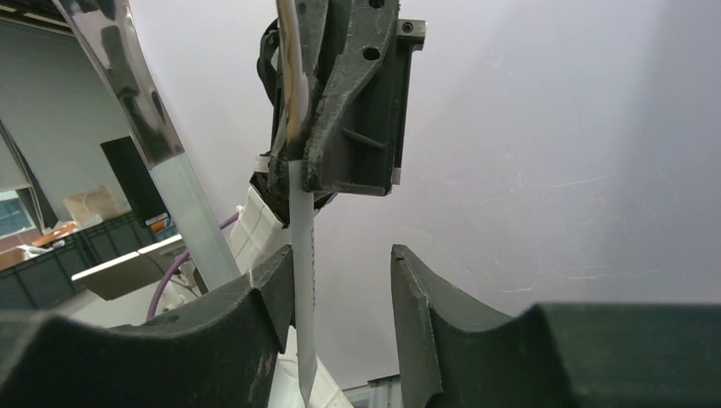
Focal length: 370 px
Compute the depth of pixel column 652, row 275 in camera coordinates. The z-distance from the camera to pixel column 652, row 275 is 27.6 inches.
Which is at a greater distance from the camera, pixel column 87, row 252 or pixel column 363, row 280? Between pixel column 87, row 252 and pixel column 363, row 280, the object deeper in the scene is pixel column 87, row 252.
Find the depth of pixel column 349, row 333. Pixel column 349, row 333 is at a depth of 31.4 inches.
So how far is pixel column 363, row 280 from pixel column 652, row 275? A string stretched from pixel column 363, row 280 to pixel column 652, row 275 would measure 22.0 inches.
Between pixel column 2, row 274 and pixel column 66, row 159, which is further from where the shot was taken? In terms of distance to the camera, between pixel column 66, row 159 and pixel column 2, row 274 the larger belongs to pixel column 66, row 159.
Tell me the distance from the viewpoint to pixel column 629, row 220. The estimated depth of pixel column 629, row 220 from the camera is 26.7 inches.
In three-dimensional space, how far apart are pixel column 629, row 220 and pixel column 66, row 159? The straight-line distance between pixel column 629, row 220 and pixel column 66, row 159 is 148.2 inches.
